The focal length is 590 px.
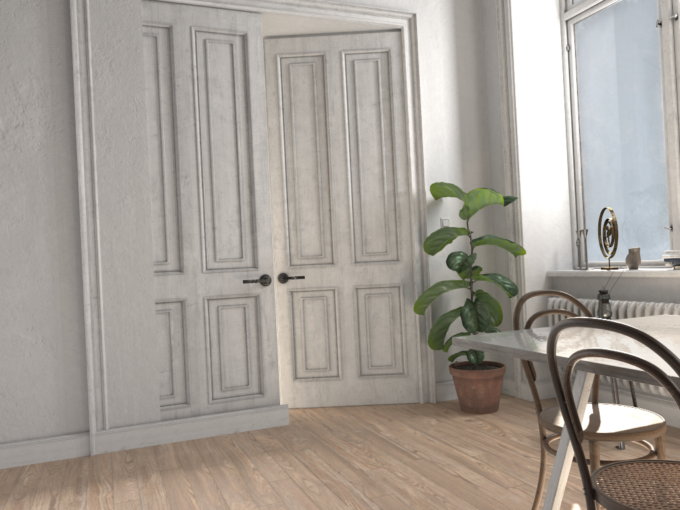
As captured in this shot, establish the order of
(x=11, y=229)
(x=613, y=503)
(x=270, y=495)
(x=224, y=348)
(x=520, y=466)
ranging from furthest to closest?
(x=224, y=348) > (x=11, y=229) > (x=520, y=466) > (x=270, y=495) > (x=613, y=503)

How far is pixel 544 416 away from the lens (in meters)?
2.26

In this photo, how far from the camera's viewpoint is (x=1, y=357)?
3.39 metres

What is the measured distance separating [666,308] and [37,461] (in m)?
3.73

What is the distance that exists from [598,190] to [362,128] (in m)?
1.80

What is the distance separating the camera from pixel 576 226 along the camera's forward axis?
4486 mm

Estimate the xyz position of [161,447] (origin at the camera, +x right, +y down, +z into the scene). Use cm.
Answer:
(-110, 115, 362)

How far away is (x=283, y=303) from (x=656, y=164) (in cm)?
274

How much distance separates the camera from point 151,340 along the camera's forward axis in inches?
146

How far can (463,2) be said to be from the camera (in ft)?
15.2

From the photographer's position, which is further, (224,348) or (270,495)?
(224,348)

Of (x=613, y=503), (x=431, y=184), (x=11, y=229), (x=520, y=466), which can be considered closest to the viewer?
(x=613, y=503)

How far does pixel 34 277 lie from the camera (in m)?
3.47

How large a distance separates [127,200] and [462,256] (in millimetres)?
2215

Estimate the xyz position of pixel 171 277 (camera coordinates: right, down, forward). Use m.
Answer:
(-1.08, 0.11, 3.77)

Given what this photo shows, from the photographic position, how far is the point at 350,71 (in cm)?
446

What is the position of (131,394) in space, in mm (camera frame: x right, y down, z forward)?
(-1290, 835, 3649)

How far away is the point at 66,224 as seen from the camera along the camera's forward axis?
3.53m

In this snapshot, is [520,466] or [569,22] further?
[569,22]

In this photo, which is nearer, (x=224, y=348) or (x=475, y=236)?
(x=224, y=348)

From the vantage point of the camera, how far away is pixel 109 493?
290cm

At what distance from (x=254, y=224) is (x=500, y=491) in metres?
2.26

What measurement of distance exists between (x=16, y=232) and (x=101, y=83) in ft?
3.40
